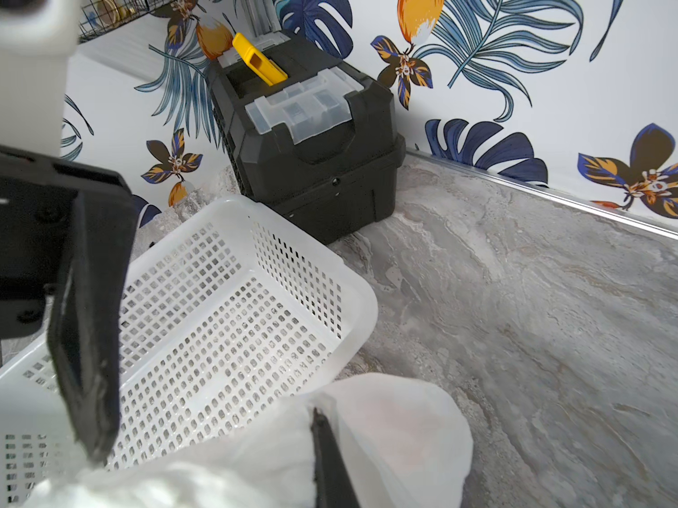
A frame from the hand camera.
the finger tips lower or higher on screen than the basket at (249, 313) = lower
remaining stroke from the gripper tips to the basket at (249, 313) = 266 mm
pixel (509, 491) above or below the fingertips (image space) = below
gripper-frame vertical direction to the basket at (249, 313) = down
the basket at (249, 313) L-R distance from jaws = left by 83 mm
